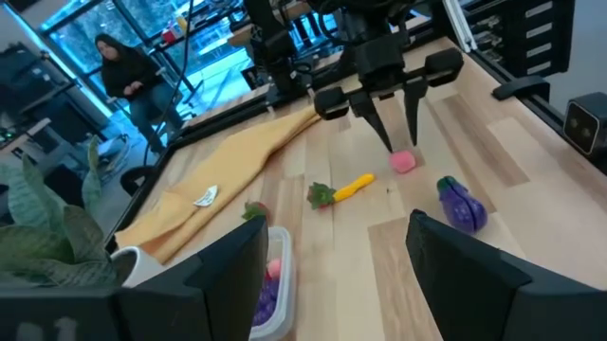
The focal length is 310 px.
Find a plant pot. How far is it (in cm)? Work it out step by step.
Location: (137, 266)
Edge pixels: (118, 272), (150, 255)
Apparent span = sqrt((150 - 118)^2 + (272 - 255)^2) = 36 px
True span ≈ 4.4 cm
Depth = focal length * true span / apparent span = 310 * 4.4 / 36 = 37.9 cm
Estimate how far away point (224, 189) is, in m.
0.555
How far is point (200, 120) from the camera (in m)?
0.898
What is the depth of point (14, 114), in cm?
340.7
